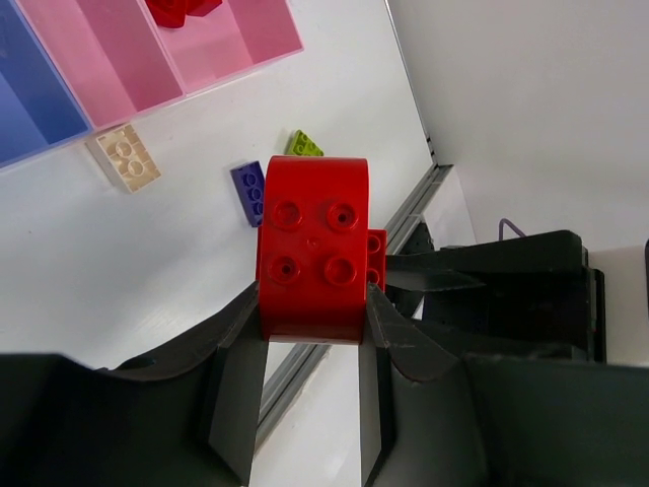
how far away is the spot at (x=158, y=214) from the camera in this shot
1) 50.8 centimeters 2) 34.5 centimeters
2

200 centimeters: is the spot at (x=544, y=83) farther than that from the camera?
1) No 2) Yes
1

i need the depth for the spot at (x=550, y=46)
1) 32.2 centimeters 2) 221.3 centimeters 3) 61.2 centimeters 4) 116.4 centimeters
3

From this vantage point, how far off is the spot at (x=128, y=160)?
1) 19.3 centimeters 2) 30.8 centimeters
2

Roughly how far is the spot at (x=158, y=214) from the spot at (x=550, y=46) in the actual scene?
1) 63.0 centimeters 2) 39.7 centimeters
1

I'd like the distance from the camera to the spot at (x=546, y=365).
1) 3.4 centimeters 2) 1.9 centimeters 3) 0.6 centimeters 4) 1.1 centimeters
1

